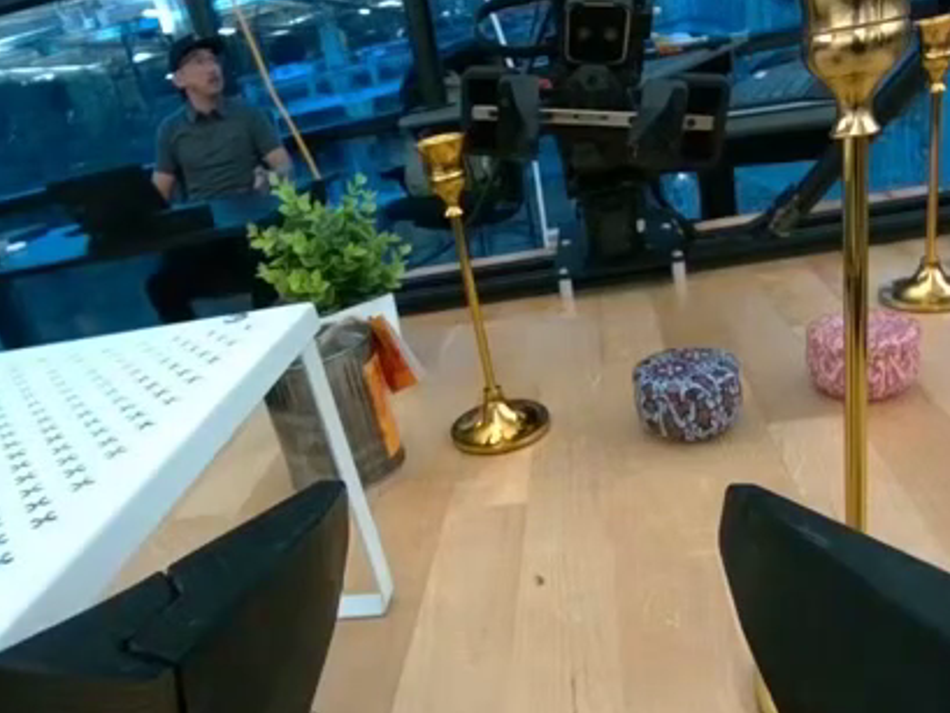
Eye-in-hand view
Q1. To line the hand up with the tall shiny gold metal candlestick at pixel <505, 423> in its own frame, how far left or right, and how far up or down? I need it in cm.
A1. 1.7 to the right, 14.0 down

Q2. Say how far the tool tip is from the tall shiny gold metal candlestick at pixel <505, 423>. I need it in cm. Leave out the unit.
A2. 39.1

